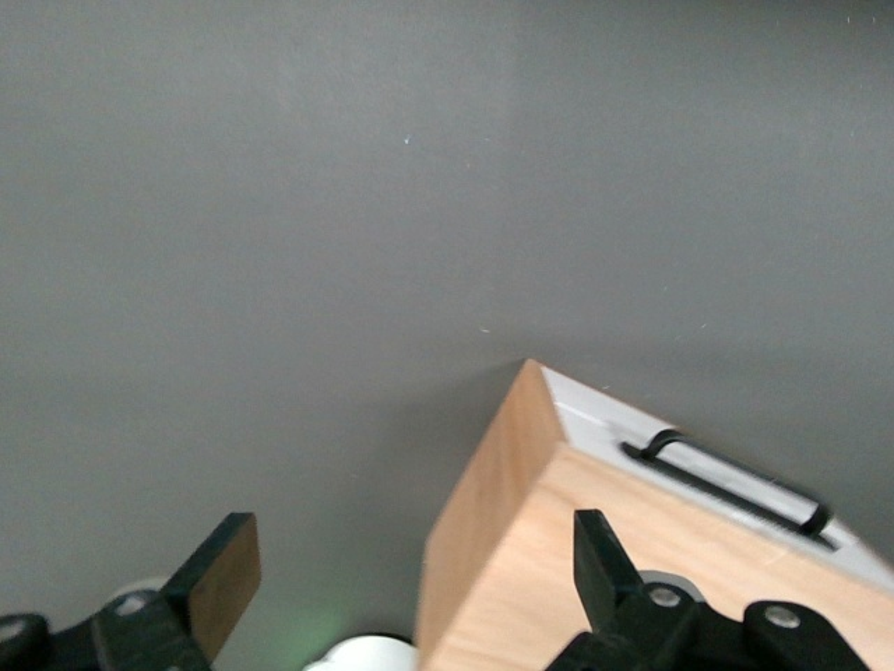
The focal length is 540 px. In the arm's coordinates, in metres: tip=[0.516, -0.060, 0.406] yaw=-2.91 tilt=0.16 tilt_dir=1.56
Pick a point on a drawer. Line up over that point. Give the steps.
Drawer: pixel (727, 482)
Where the gripper would land: (456, 304)
Gap right in the image ~ 0.227 m
Gap up in the image ~ -0.124 m
Image right, in the arm's axes = (cos(yaw), sin(yaw)) = (cos(-2.91), sin(-2.91)) = (-0.973, -0.230)
Image up, in the arm's axes = (-sin(yaw), cos(yaw)) = (0.230, -0.973)
Move = gap right * image right + gap up * image up = 0.227 * (-0.973, -0.230) + (-0.124) * (0.230, -0.973) = (-0.249, 0.068) m
Target = tip + move = (0.516, -0.060) + (-0.249, 0.068) = (0.267, 0.008) m
Distance to move = sqrt((-0.249)**2 + 0.068**2) = 0.258 m
Lined up to begin with (within 0.02 m)? 0.258 >= 0.02, so no
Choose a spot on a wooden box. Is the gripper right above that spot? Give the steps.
Wooden box: pixel (517, 547)
Where the gripper would land: (456, 304)
Gap right in the image ~ 0.050 m
Gap up in the image ~ -0.146 m
Image right, in the arm's axes = (cos(yaw), sin(yaw)) = (cos(-2.91), sin(-2.91)) = (-0.973, -0.230)
Image up, in the arm's axes = (-sin(yaw), cos(yaw)) = (0.230, -0.973)
Move = gap right * image right + gap up * image up = 0.050 * (-0.973, -0.230) + (-0.146) * (0.230, -0.973) = (-0.082, 0.131) m
Target = tip + move = (0.516, -0.060) + (-0.082, 0.131) = (0.434, 0.071) m
Distance to move = sqrt((-0.082)**2 + 0.131**2) = 0.155 m
Lined up (within 0.02 m)? 0.155 >= 0.02, so no
